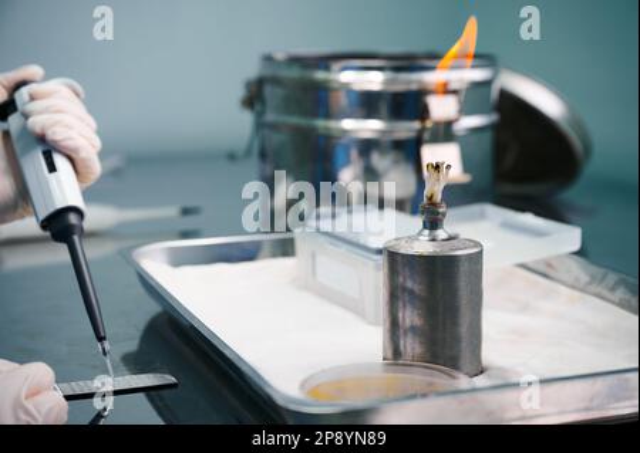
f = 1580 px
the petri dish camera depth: 85.4 centimeters
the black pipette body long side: 9.2 centimeters
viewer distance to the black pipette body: 95.4 centimeters
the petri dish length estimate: 9.2 centimeters
